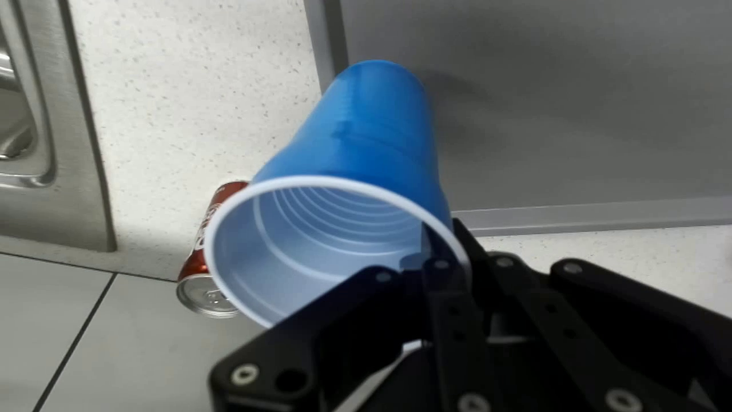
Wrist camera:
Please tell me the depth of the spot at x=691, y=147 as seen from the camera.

32.6 cm

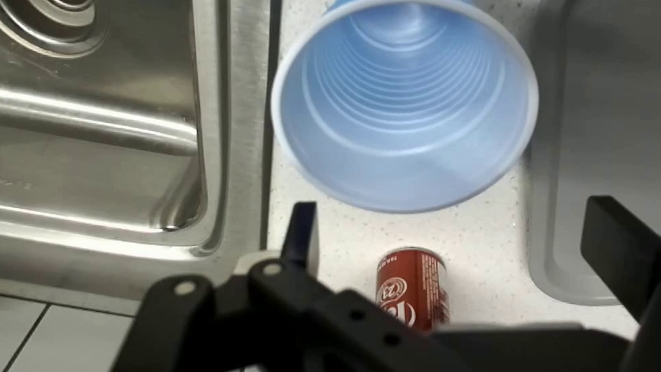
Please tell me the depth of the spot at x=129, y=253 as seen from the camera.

43.9 cm

